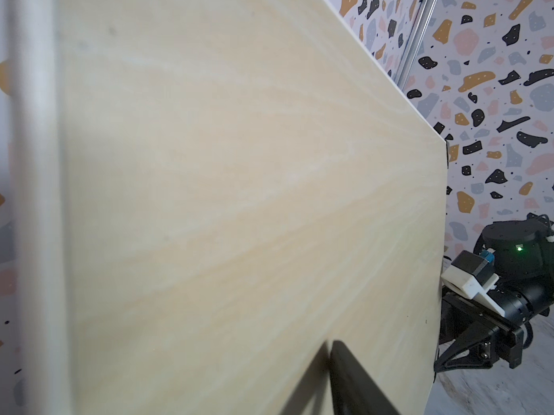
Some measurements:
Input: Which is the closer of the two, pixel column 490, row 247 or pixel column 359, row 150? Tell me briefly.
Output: Should be pixel column 359, row 150.
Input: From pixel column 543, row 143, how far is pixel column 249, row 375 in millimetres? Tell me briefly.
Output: Best guess: 949 millimetres.
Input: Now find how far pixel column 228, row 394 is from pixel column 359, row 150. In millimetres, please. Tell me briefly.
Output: ~84 millimetres
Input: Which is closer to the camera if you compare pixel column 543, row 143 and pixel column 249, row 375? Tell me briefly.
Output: Pixel column 249, row 375 is closer.
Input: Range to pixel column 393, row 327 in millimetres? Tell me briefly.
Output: It's 156 millimetres away.
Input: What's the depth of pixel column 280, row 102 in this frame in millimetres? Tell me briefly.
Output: The camera is 63 millimetres from pixel column 280, row 102.
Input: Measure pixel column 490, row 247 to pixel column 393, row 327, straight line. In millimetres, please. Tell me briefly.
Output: About 343 millimetres apart.
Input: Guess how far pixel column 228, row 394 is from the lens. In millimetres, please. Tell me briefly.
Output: It's about 58 millimetres away.
